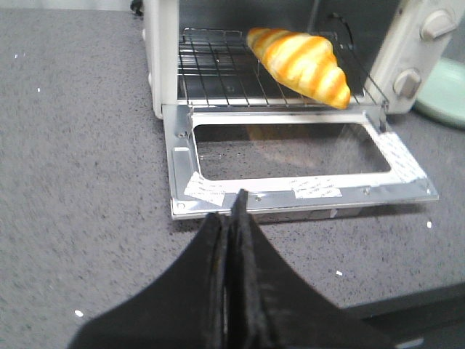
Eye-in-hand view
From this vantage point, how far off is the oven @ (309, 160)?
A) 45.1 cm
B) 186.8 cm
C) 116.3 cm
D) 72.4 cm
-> A
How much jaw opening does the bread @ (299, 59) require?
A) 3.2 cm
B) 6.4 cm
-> B
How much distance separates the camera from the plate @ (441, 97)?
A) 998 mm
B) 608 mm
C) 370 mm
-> B
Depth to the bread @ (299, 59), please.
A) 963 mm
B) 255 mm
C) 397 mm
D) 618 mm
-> C
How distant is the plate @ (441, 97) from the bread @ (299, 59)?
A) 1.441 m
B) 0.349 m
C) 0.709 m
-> B
